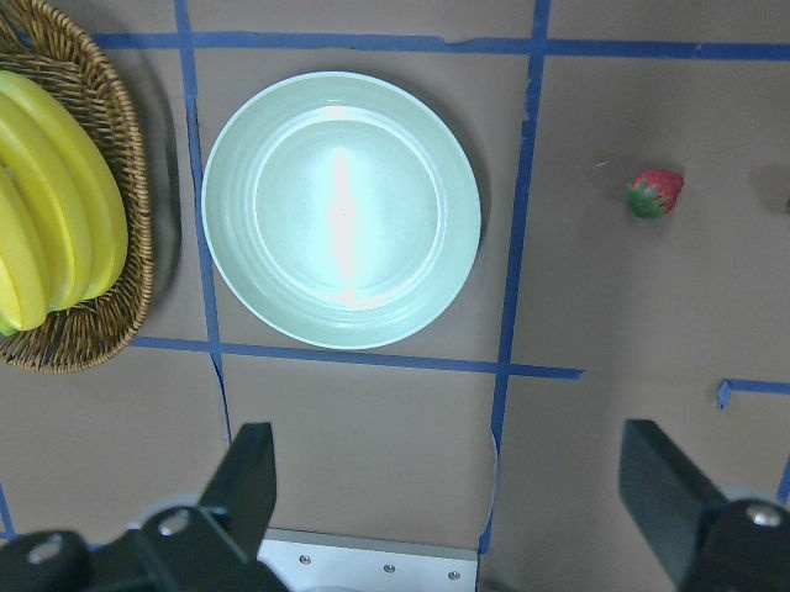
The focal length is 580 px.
Between the red strawberry located at (654, 191) and the plate located at (341, 200), which one has the shorter length in reality? the red strawberry
Is the red strawberry located at (654, 191) positioned on the right or on the left of the plate located at (341, 200), as seen in the image? right
